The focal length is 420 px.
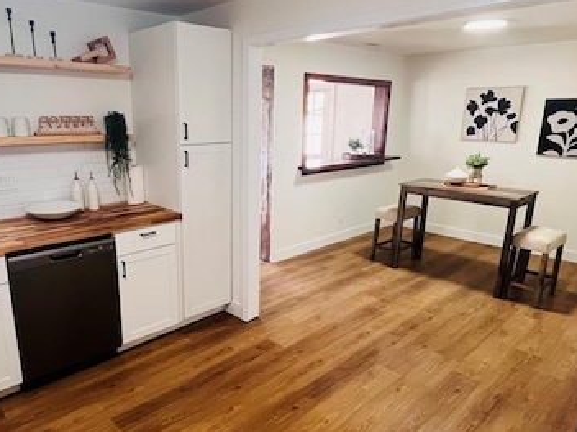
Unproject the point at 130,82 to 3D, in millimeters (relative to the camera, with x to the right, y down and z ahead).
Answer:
(-1231, -1016, 3096)

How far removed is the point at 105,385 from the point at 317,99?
4.04 metres

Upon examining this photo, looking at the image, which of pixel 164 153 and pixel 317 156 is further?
pixel 317 156

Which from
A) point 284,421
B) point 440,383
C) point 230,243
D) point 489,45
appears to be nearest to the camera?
point 284,421

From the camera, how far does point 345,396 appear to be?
8.12ft

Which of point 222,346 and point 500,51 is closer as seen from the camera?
point 222,346

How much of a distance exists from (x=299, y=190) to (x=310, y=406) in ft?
9.47

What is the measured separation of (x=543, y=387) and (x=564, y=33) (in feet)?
11.3

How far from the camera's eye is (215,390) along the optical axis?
2.43 meters

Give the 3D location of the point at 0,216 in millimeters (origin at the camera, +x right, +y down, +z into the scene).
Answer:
(-1925, 8, 2559)

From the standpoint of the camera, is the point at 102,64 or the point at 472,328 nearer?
the point at 102,64

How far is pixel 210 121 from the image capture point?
293cm

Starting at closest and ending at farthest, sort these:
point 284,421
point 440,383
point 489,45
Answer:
point 284,421, point 440,383, point 489,45

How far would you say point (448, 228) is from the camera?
6.05 metres

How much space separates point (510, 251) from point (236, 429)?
3.05 m

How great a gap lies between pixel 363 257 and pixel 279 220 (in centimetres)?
109

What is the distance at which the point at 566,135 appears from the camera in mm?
4995

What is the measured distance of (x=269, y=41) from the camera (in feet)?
9.15

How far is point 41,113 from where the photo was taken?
2676 millimetres

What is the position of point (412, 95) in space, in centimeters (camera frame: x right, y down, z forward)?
(167, -167, 616)

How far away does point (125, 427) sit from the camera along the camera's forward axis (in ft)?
6.80

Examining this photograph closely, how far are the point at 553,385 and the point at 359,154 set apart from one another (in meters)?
3.68

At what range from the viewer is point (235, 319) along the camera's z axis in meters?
3.32
